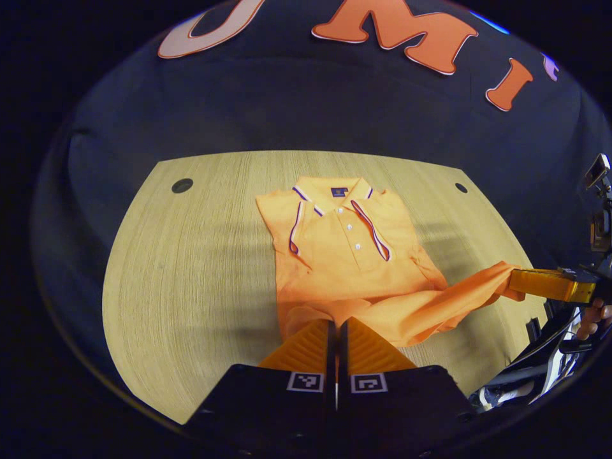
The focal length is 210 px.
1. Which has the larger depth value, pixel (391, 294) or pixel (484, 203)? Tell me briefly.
Pixel (484, 203), by depth.
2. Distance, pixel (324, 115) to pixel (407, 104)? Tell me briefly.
About 0.232 meters, straight-line.
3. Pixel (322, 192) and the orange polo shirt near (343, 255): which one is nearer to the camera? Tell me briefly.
The orange polo shirt near (343, 255), I think.
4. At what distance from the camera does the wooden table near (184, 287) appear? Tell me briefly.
Maybe 0.277 meters.
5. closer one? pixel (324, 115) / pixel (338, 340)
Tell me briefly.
Pixel (338, 340), by the look of it.
